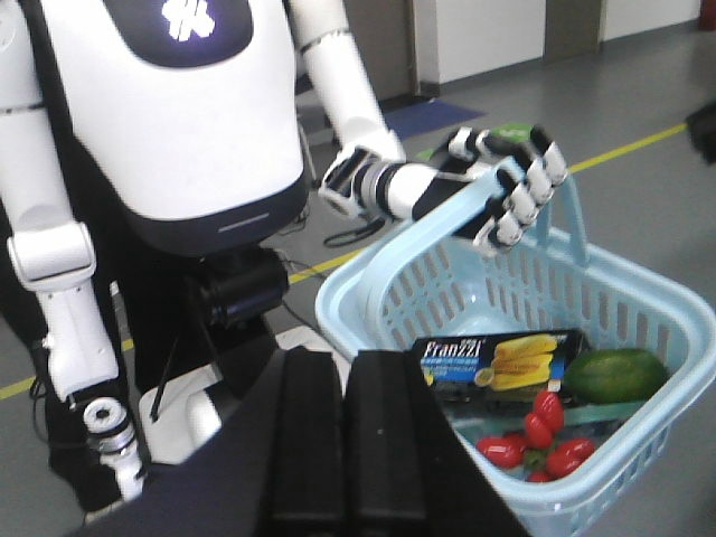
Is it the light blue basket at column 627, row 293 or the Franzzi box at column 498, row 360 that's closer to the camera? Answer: The light blue basket
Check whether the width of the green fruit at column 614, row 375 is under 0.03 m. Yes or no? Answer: No
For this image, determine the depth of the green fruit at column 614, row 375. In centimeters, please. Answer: 46.7 cm
